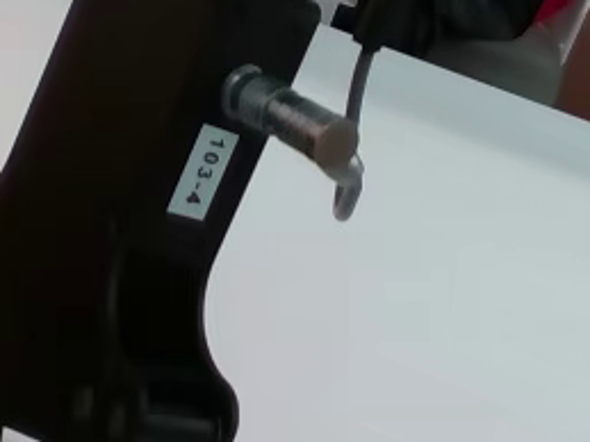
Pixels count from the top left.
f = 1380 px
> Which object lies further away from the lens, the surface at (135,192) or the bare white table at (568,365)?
The bare white table at (568,365), it's more distant.
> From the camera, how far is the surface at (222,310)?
Maybe 17.8 in.
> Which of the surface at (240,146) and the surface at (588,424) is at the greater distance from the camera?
The surface at (588,424) is the more distant one.
